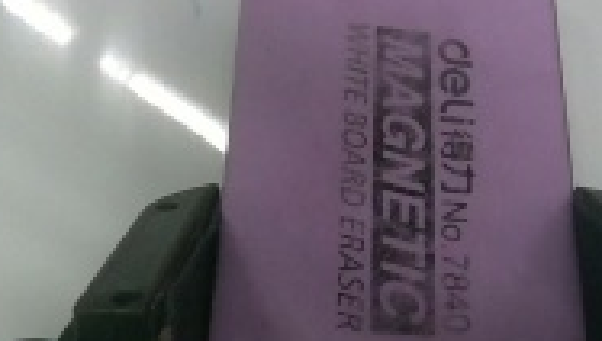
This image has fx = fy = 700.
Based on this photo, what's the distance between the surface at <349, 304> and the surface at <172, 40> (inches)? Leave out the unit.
3.0
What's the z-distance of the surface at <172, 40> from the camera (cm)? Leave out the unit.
13.6
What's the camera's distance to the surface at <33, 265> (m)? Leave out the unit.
0.117
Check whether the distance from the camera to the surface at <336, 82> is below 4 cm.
nope
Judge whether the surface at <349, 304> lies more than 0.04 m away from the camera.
yep
